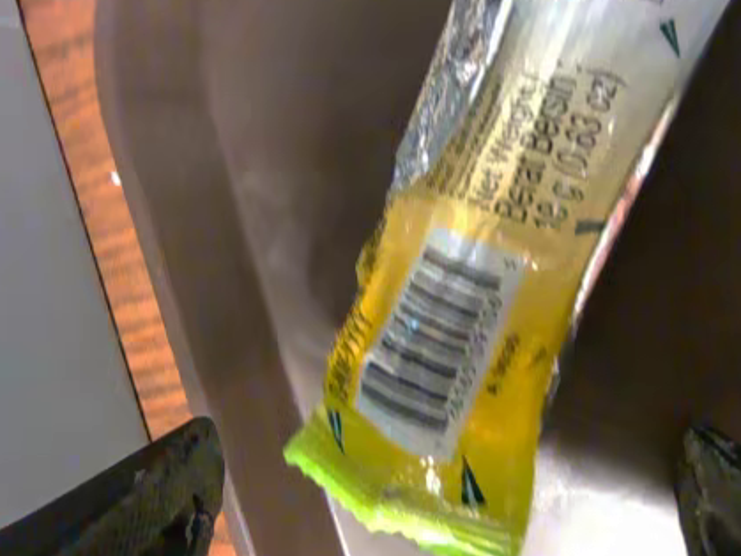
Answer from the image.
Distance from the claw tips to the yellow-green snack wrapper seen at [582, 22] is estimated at 2.8 inches.
